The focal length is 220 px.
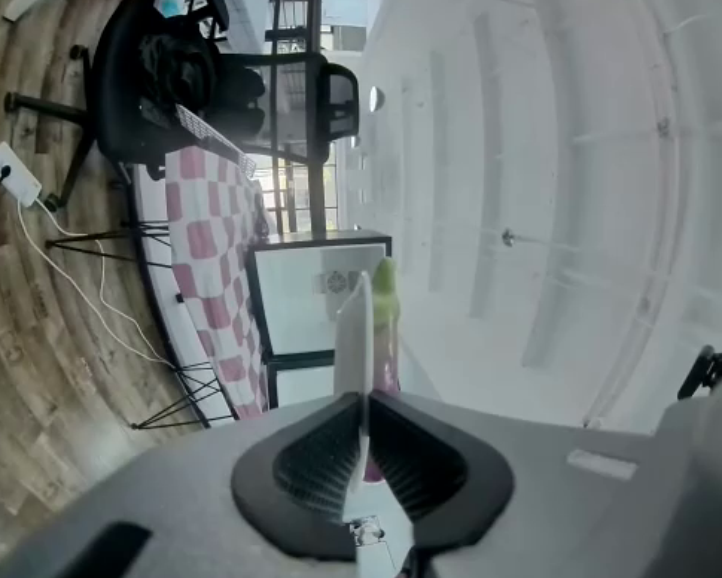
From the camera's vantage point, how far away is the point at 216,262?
499 mm

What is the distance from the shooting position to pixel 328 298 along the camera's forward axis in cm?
101.2

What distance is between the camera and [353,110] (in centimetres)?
86.9

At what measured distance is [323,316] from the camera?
1.03 m

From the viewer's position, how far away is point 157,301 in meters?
1.01

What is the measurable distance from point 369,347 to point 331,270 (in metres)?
0.88

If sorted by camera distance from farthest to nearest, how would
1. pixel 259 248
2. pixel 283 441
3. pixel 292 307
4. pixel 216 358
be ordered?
pixel 292 307, pixel 259 248, pixel 216 358, pixel 283 441

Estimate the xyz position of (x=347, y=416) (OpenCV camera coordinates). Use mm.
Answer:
(-6, 57, 93)

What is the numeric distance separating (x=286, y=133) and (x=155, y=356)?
4.682 ft

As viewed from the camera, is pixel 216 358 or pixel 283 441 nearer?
pixel 283 441

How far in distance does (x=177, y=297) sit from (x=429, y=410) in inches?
64.29

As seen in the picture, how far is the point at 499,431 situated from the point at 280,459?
75 millimetres

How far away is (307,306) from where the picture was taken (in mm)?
1005

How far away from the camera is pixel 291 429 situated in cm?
7.3

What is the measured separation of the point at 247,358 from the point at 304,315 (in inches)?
15.30

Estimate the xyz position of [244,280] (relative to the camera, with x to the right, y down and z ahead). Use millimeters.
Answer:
(-393, -27, 707)

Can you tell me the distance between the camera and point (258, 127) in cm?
76.4

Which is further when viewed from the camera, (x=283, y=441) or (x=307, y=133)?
(x=307, y=133)

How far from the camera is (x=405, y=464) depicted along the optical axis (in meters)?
0.08

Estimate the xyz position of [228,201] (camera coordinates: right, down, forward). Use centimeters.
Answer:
(-39.2, -26.0, 58.2)

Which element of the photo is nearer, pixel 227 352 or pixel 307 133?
pixel 227 352

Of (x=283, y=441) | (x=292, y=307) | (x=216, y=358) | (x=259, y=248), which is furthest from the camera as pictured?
(x=292, y=307)

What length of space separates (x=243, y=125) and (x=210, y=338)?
2.756 feet
